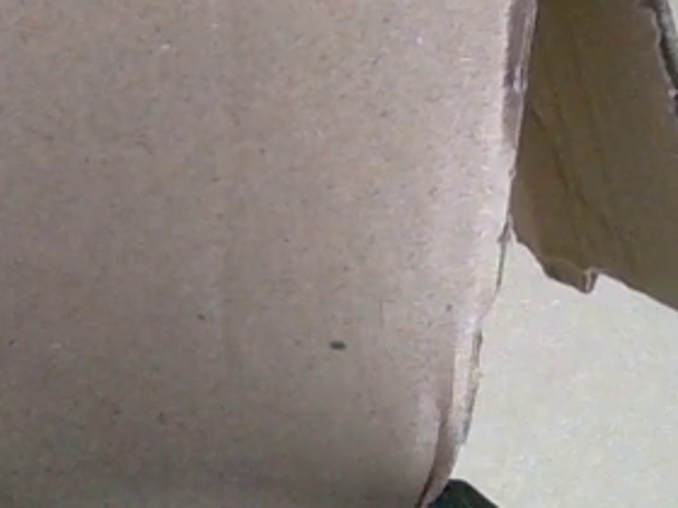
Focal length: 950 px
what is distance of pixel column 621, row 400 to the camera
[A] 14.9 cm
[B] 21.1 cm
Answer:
[B] 21.1 cm
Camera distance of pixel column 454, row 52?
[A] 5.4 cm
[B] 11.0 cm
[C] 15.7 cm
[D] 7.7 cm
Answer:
[D] 7.7 cm
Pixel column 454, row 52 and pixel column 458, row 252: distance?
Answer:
1.7 cm
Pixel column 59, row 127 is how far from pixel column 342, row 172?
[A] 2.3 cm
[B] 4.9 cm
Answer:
[A] 2.3 cm
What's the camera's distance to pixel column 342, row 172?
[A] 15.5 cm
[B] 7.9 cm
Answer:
[B] 7.9 cm
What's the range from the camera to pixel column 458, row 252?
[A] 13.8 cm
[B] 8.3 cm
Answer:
[B] 8.3 cm
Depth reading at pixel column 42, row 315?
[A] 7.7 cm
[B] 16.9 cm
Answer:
[A] 7.7 cm
